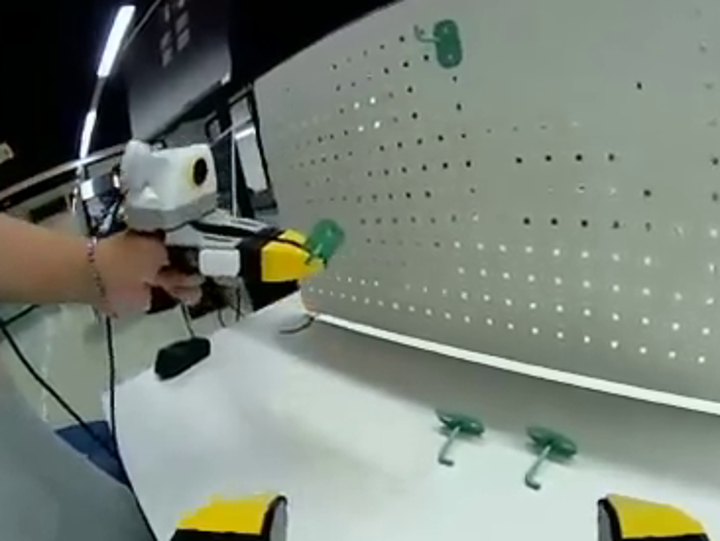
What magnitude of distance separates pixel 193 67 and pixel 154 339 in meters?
2.679

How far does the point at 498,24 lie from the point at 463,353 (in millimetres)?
330

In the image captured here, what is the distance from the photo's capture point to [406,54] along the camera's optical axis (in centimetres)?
35.6

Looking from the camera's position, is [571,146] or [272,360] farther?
[272,360]

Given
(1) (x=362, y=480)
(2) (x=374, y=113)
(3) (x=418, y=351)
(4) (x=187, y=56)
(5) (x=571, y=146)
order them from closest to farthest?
(5) (x=571, y=146) < (1) (x=362, y=480) < (2) (x=374, y=113) < (3) (x=418, y=351) < (4) (x=187, y=56)

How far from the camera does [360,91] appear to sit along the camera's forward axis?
415 mm

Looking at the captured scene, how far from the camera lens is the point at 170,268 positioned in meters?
0.347

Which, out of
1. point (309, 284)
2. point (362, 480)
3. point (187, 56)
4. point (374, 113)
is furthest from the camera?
point (187, 56)

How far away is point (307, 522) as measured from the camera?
0.868ft

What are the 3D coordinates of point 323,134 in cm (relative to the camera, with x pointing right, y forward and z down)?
(-4.7, 48.3, -16.3)

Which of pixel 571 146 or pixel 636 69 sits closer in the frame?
pixel 636 69

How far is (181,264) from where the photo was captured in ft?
1.101

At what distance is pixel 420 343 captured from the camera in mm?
483

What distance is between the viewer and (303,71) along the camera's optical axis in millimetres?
473

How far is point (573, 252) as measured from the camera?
302 mm

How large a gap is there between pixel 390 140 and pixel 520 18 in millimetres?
181

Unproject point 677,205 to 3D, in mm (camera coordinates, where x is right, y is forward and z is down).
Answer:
(215, 224, -51)

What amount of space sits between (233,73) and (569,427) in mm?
736

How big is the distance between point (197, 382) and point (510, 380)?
16.11 inches

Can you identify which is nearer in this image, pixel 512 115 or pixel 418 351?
pixel 512 115

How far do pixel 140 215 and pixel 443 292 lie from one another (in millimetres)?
303

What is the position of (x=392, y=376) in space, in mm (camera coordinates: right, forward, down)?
(34, 437, 114)

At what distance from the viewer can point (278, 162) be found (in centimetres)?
58.0
